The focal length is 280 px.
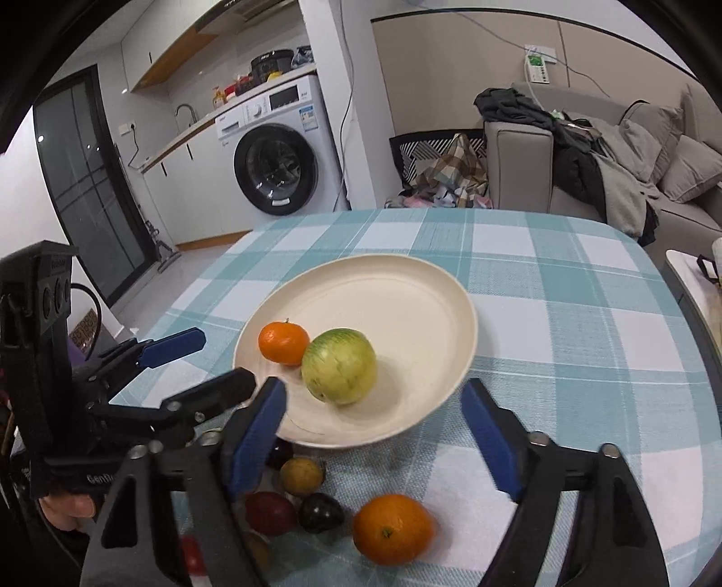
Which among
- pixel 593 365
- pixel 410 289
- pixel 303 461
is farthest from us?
pixel 410 289

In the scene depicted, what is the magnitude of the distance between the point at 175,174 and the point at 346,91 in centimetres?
162.4

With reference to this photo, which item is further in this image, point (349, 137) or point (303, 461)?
point (349, 137)

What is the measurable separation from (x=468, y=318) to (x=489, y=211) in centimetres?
27.2

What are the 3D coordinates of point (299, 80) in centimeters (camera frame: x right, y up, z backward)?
(-33.3, 104.9, -89.5)

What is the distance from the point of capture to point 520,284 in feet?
0.86

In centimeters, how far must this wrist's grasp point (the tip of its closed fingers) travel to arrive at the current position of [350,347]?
4.7

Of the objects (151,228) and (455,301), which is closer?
(455,301)

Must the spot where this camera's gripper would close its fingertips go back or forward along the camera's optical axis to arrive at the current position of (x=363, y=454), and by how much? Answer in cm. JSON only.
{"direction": "forward", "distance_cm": 4.2}

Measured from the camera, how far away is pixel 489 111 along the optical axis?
85.1cm

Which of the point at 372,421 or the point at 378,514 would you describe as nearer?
the point at 378,514

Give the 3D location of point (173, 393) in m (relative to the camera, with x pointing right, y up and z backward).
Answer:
(-0.221, -0.090, -0.239)

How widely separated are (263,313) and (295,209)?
1242 mm

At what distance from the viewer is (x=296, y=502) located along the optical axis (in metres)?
0.15

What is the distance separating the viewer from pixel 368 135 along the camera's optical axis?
1191 millimetres

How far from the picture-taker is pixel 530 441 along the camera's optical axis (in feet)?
0.22

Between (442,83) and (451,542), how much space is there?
213.3 centimetres

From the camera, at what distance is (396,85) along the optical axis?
4.729 ft

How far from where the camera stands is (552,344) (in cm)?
20.0

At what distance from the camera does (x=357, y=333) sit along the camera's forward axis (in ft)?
0.60

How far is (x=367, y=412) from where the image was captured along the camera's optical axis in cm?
19.2

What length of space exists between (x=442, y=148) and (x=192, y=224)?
2086mm

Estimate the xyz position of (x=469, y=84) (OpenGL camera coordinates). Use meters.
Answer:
(0.649, 1.530, -1.307)

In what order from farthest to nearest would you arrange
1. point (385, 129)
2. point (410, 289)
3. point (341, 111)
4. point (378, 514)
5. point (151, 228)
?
point (151, 228) → point (385, 129) → point (341, 111) → point (410, 289) → point (378, 514)

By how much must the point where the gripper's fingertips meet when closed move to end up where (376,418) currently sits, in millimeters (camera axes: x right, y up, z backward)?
(2, -39, -57)

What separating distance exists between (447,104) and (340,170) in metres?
1.01

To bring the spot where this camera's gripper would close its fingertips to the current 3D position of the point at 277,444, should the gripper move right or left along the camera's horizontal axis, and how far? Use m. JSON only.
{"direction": "left", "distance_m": 0.064}
